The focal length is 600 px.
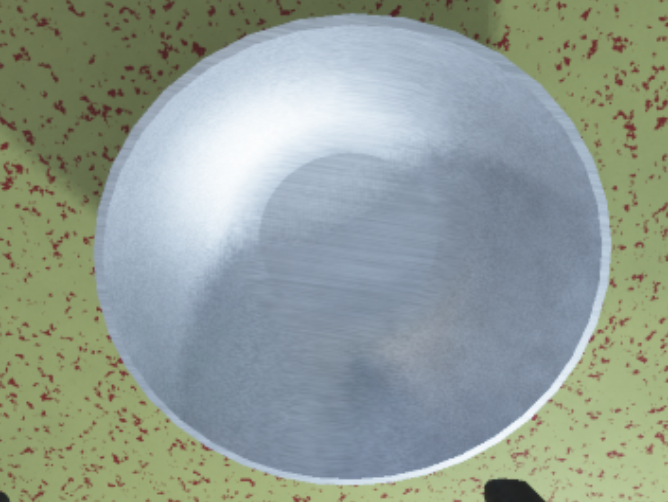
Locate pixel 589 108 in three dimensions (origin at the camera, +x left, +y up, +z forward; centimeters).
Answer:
(-9.7, 5.4, 22.9)

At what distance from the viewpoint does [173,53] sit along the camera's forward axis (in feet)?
0.723

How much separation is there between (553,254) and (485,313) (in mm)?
39

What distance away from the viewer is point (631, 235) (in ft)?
0.819

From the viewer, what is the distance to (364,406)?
25.4 centimetres

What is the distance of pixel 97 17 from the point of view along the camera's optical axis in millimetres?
215

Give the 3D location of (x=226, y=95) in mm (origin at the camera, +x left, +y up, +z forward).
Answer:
(35, 51, 197)

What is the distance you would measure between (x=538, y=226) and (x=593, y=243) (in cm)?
2.3

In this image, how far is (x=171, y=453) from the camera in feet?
0.957

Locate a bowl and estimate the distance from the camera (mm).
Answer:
(352,249), 246 mm

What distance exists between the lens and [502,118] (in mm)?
202

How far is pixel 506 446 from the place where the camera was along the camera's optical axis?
0.957ft

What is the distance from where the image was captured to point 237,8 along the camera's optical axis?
215 millimetres

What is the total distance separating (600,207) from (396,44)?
0.083m
